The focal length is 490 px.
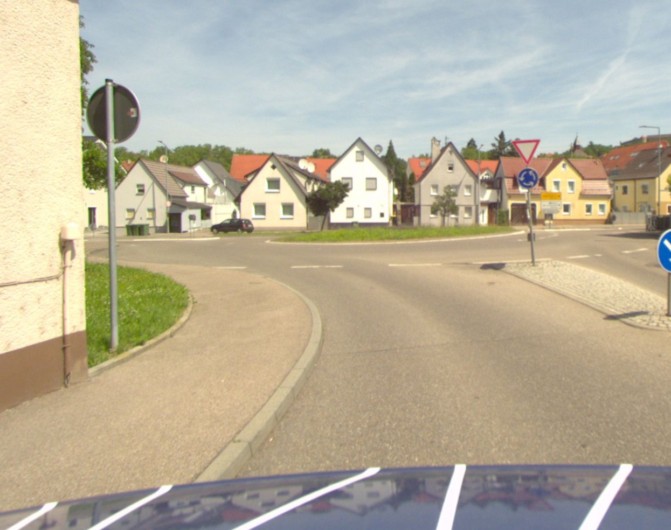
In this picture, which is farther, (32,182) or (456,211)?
(456,211)

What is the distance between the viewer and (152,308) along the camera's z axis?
8.77 metres

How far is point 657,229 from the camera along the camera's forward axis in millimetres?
28111

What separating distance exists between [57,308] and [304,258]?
1427 cm

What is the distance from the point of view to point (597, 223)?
4930cm

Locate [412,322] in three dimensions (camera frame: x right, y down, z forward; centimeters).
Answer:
(126, 91, 775)

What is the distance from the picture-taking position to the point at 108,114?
5427mm

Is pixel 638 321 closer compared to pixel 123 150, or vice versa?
pixel 123 150

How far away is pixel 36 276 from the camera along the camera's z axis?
4555 millimetres

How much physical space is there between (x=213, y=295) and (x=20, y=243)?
6617 millimetres

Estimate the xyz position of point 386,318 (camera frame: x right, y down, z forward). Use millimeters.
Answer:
(909, 874, 8216)

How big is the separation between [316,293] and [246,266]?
6.83 m

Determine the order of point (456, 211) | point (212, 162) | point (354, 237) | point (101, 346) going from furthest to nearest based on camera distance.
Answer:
point (212, 162)
point (456, 211)
point (354, 237)
point (101, 346)

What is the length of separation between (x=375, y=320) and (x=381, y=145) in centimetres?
4949

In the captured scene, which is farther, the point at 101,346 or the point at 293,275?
the point at 293,275

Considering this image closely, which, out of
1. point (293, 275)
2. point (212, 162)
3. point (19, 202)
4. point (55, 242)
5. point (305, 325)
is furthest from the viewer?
point (212, 162)

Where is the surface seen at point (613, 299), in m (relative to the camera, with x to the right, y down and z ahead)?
(5.09, 0.68, 8.15)

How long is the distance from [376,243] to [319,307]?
13.8 m

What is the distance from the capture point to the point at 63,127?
466cm

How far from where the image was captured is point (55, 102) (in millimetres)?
4588

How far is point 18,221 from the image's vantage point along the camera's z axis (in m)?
4.38

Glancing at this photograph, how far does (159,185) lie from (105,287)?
4926cm

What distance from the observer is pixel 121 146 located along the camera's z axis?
17.5ft
